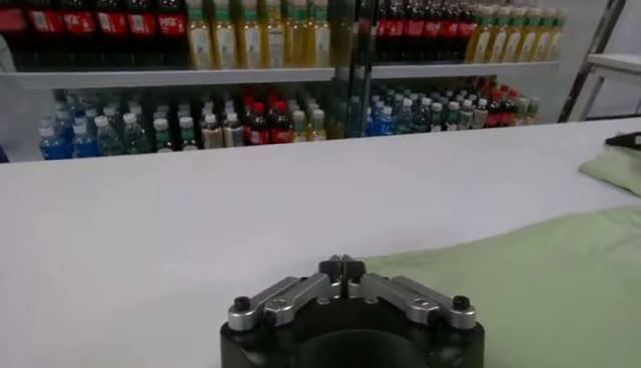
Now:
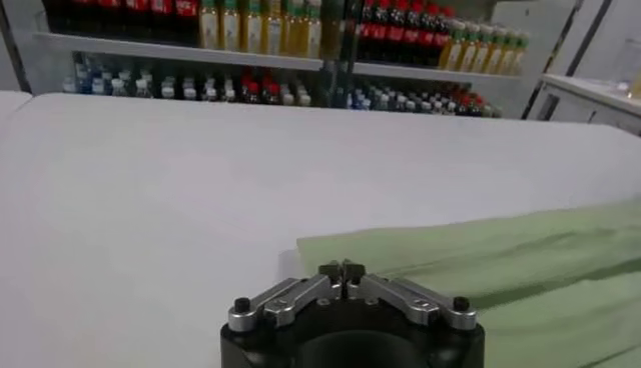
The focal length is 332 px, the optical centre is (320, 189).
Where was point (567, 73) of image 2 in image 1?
[596, 51]
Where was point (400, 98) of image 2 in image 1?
[424, 101]
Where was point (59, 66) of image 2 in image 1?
[35, 108]
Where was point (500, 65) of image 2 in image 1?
[535, 50]
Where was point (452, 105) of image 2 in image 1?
[482, 102]
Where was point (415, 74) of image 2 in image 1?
[440, 72]
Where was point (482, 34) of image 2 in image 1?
[512, 17]
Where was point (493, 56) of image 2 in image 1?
[526, 41]
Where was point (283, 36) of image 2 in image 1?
[287, 45]
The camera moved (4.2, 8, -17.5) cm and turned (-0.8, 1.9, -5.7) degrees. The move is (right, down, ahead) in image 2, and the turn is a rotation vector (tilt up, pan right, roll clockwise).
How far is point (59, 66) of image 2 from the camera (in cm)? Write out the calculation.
Same point in image 1: (35, 108)
Lens distortion: small
Without the rotation = (35, 108) rotated by (0.8, -1.9, 5.7) degrees = (24, 71)
Parallax in x = 24 - 59 = -35 px
Pixels from centre = 24 - 320 = -296 px
Depth = (focal length * move right - pixels from centre * move ahead) / parallax = (332 * 4.2 - (-296) * (-17.5)) / (-35) = (1394.4 - 5180) / (-35) = -3785.6 / (-35) = 108.2 cm
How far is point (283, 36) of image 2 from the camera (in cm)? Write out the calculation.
Same point in image 1: (287, 45)
Lens distortion: small
Without the rotation = (287, 45) rotated by (0.8, -1.9, 5.7) degrees = (290, 36)
Parallax in x = 290 - 283 = 7 px, too small to triangulate
Depth ~ 119.3 cm
